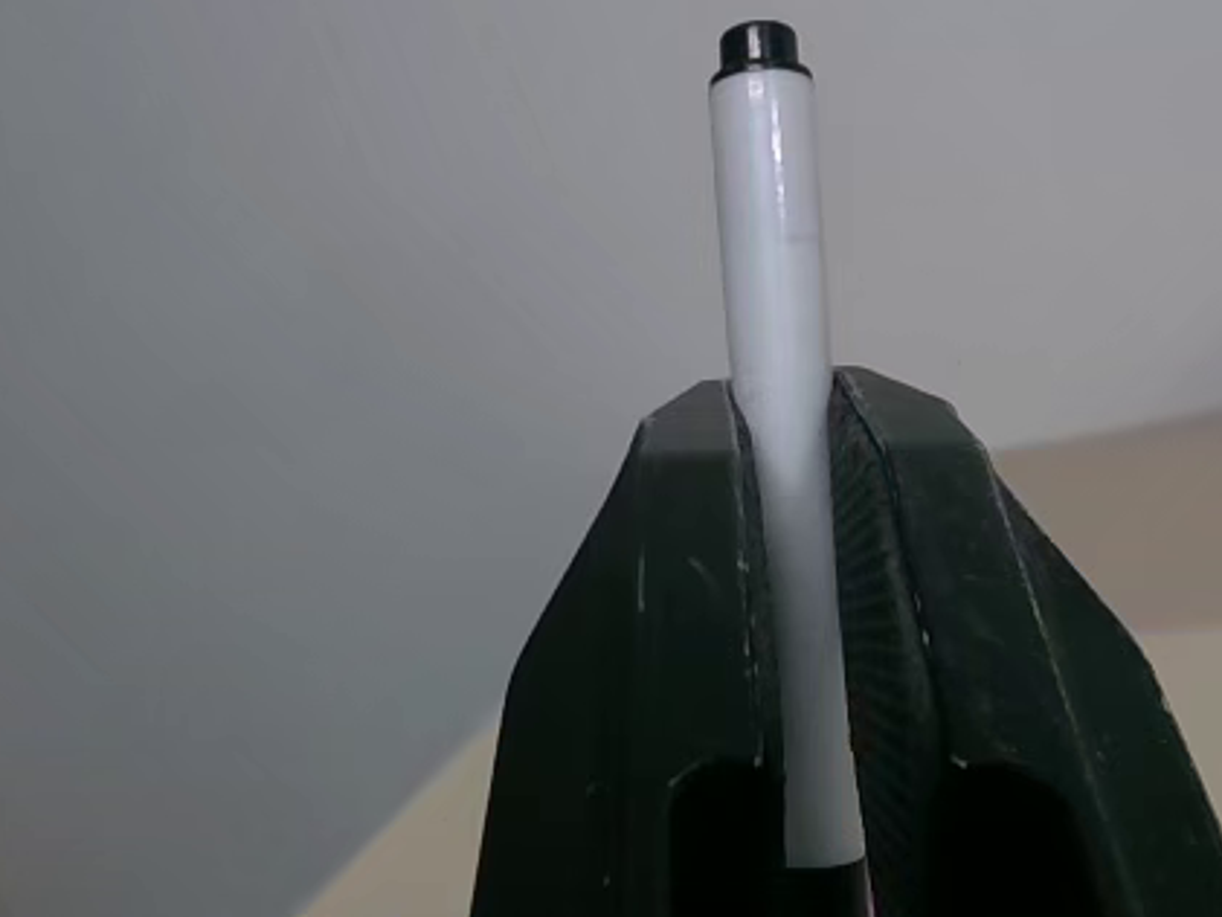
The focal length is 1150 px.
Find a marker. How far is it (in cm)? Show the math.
Position in the image: (782, 457)
Opposite edges: (757, 24), (812, 867)
Apparent size = sqrt((812 - 757)^2 + (867 - 24)^2) = 845 px
Physical size: about 6.9 cm
Depth = focal length * physical size / apparent size = 1150 * 6.9 / 845 = 9.4 cm
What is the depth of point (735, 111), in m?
0.103
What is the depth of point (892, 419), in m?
0.081
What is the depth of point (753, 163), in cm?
10.1
